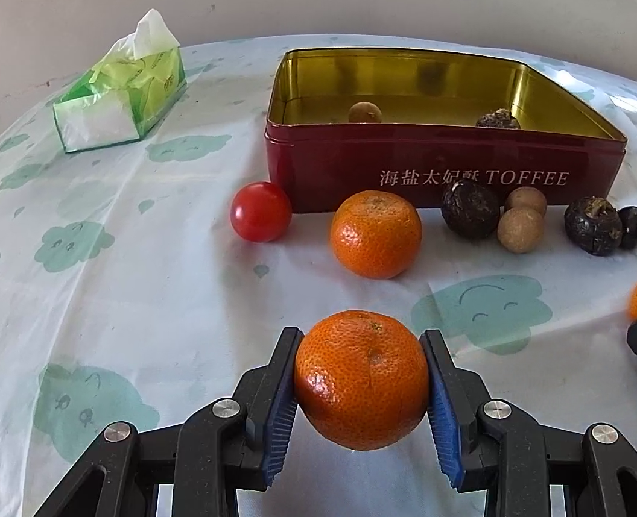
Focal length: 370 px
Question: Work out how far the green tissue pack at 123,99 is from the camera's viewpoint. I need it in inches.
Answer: The green tissue pack at 123,99 sits 10.3 inches from the camera.

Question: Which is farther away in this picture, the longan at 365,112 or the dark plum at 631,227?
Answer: Between the longan at 365,112 and the dark plum at 631,227, the one lying at greater depth is the longan.

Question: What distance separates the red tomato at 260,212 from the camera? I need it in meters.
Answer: From the viewpoint of this photo, the red tomato at 260,212 is 0.174 meters away.

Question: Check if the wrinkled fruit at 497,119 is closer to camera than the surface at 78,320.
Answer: no

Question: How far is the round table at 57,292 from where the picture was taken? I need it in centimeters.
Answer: The round table at 57,292 sits 16.7 centimeters from the camera.

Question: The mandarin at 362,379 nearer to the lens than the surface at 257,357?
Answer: yes

